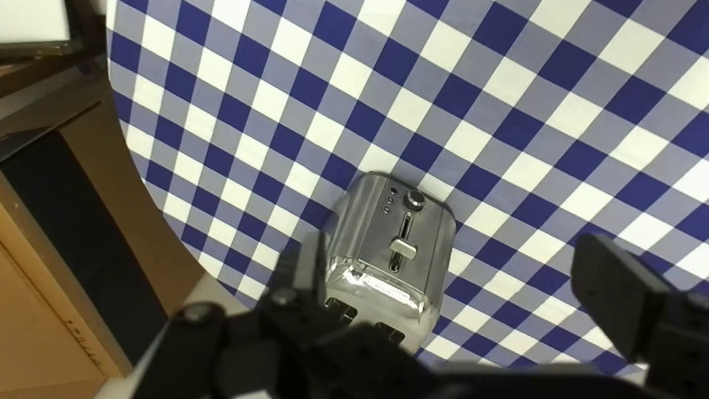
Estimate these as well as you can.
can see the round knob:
true
